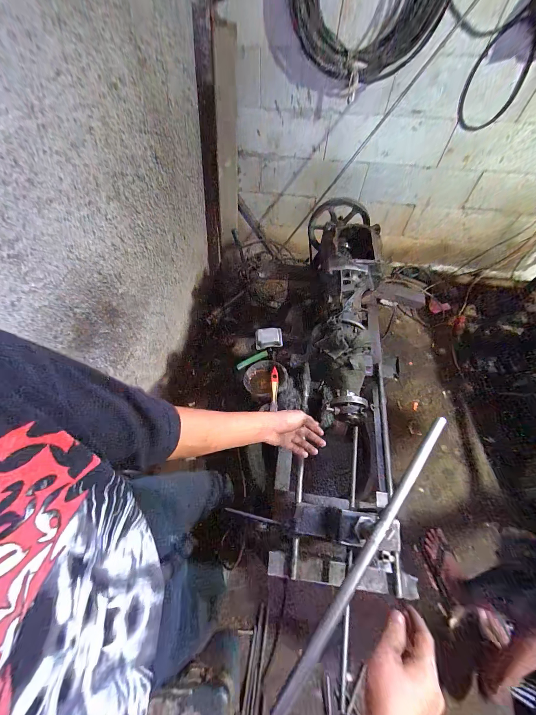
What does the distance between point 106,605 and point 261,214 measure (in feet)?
6.334

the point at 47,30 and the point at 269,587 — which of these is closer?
the point at 47,30

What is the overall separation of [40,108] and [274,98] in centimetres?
97.8

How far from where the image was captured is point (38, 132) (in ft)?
1.932

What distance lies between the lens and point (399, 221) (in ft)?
5.396

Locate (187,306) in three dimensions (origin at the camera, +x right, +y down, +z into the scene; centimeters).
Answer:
(-45.7, -28.7, 151.8)

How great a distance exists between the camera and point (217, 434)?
1.465ft

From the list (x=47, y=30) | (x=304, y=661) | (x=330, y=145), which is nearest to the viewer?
(x=304, y=661)

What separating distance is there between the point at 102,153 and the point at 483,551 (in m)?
1.954

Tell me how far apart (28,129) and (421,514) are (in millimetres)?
1879

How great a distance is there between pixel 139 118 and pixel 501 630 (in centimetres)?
221.7

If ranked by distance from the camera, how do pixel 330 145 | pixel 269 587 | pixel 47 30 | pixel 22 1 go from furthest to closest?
1. pixel 330 145
2. pixel 269 587
3. pixel 47 30
4. pixel 22 1

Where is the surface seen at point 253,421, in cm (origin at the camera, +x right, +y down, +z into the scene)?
(-2.8, 11.8, 49.8)

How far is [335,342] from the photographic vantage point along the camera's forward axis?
71.0 cm

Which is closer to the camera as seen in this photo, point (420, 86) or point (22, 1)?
point (22, 1)

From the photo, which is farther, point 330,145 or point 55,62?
point 330,145

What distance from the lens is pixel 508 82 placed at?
112.0cm

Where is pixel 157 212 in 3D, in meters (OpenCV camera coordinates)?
(-0.441, -0.578, 1.072)

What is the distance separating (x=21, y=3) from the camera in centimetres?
52.7

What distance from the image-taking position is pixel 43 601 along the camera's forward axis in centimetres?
20.3

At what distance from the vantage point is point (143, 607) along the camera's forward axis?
0.294 meters

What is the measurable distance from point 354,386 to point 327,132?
125.9 centimetres

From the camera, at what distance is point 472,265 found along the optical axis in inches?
72.33
